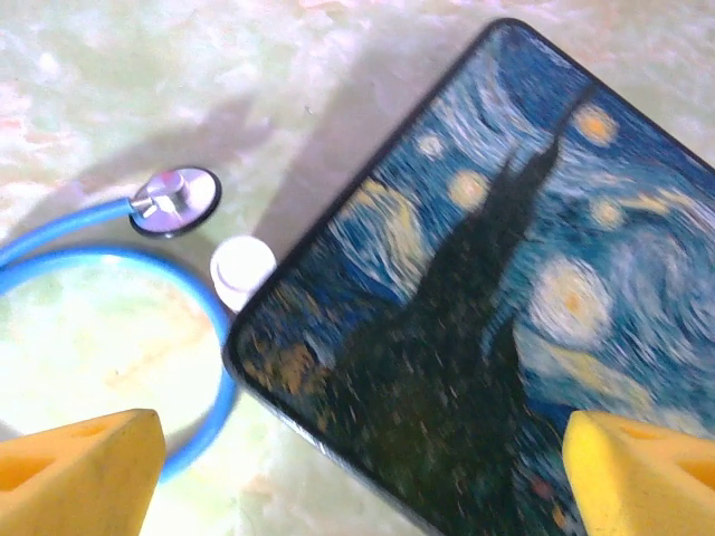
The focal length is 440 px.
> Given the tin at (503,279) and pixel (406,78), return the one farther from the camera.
pixel (406,78)
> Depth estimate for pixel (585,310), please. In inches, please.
6.0 inches
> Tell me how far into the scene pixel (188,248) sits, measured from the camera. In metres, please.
0.220 metres
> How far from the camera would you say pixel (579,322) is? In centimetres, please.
15.2 centimetres
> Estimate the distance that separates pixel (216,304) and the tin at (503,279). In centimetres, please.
13.3 centimetres
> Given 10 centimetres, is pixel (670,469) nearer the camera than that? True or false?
true
